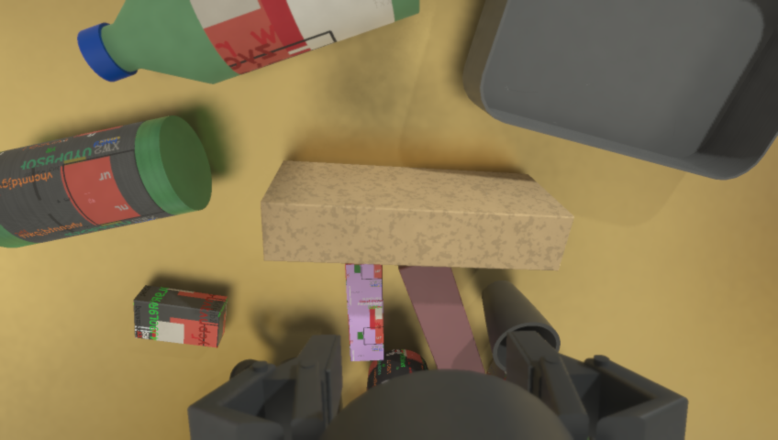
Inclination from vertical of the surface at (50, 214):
78°
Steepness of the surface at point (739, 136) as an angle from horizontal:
90°
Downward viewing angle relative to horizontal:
64°
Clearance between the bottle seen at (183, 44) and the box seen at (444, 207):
6.6 centimeters
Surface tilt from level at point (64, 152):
55°
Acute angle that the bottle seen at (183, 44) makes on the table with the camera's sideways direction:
17°
